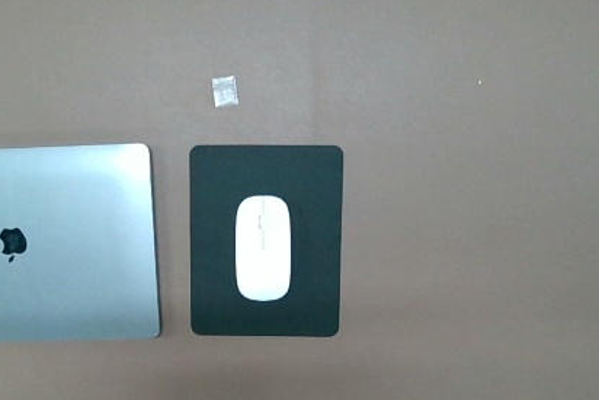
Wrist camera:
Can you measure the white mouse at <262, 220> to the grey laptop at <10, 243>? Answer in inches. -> 10.8 inches
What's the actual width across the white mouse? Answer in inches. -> 2.3 inches
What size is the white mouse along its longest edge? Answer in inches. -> 4.5 inches
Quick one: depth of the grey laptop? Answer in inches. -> 24.1 inches
